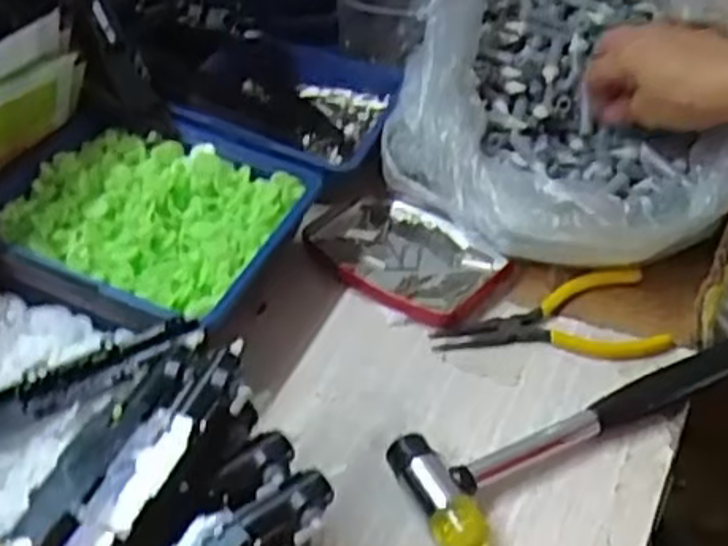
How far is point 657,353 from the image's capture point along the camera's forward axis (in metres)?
0.493

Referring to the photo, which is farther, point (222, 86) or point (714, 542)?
point (714, 542)

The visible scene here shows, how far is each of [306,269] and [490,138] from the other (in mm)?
147

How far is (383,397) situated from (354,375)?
2.2 cm

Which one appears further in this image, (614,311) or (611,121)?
(611,121)

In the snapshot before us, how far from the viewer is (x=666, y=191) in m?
0.529

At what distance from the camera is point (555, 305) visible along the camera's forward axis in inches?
20.58

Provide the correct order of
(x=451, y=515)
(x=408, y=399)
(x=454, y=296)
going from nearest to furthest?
(x=451, y=515)
(x=408, y=399)
(x=454, y=296)

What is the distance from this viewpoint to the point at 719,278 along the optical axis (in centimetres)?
50.9

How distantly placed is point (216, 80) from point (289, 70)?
0.220ft

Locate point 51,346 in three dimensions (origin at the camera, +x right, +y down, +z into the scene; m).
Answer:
(-0.162, 0.038, 0.460)

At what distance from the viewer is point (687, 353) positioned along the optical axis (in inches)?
19.24

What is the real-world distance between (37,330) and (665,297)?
13.83 inches

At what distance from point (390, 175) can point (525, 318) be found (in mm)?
133

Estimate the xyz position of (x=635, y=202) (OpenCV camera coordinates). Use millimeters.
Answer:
(155, -40, 518)

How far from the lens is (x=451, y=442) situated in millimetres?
457

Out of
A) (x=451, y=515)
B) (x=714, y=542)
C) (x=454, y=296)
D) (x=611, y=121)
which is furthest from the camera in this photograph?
(x=714, y=542)

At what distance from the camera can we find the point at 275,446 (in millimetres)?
371

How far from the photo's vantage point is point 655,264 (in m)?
0.529

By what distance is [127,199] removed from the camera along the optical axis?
0.535m

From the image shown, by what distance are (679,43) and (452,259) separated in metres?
0.183

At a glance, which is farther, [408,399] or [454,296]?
[454,296]

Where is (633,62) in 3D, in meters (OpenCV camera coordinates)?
(0.157, -0.123, 0.530)
